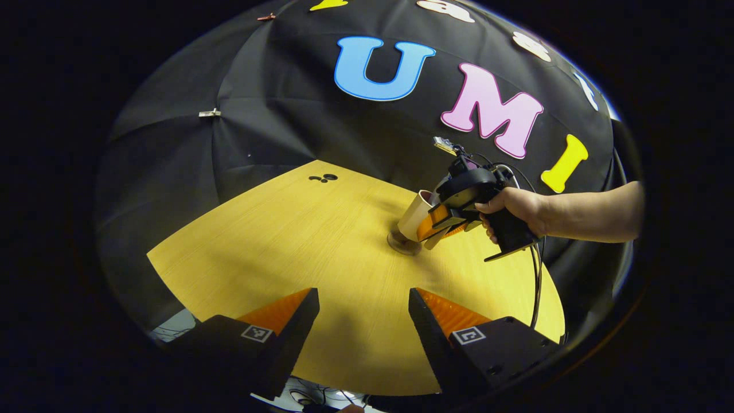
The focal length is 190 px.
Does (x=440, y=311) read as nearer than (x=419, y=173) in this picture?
Yes

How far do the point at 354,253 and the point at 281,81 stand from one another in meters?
0.778

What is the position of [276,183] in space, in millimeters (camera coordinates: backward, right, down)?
(-510, -281, -98)

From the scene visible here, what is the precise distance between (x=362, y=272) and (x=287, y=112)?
2.379 feet

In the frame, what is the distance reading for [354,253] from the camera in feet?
1.168

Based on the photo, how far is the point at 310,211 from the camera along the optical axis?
0.437 meters

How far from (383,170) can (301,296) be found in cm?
65.8

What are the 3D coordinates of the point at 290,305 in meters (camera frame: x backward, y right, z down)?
(-0.110, -0.056, 0.078)

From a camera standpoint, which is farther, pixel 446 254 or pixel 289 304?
pixel 446 254

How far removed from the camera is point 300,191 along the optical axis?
507 mm

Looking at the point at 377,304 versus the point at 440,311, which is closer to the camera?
the point at 440,311

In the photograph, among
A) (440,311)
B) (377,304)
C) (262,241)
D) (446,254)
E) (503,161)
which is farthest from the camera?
(503,161)

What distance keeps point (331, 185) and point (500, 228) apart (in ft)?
1.661

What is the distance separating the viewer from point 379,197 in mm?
615

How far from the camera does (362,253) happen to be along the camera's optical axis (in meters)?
0.362

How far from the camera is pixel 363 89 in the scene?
0.524m

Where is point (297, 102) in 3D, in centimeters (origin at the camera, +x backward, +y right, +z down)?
(-57.8, -28.2, -49.3)

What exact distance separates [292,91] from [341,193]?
53.1cm

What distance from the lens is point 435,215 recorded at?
29.1 cm

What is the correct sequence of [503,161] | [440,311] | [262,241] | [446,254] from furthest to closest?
[503,161] > [446,254] > [262,241] > [440,311]

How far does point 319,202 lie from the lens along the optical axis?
0.483 m

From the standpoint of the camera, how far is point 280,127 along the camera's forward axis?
2.066ft

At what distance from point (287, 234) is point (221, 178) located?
0.509 metres
